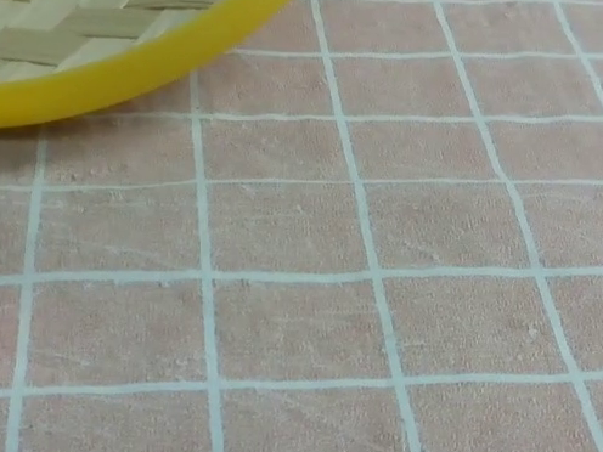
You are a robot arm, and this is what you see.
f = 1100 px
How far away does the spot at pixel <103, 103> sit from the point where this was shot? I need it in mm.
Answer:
333 mm
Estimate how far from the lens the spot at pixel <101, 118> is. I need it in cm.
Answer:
36.1 cm
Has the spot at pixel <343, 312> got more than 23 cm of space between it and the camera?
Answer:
Yes
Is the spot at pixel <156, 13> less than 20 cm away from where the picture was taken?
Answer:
No
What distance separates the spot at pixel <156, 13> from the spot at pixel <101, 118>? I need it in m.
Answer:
0.037 m
